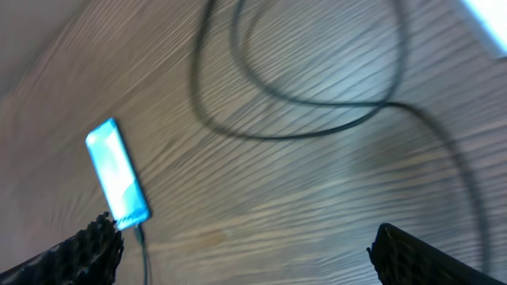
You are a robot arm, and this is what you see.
Seen from the wrist camera, the phone seen at (125, 199) is offset from the fingertips by 19 cm left.
From where the picture was taken, the phone seen at (125, 199) is about 38 cm away.
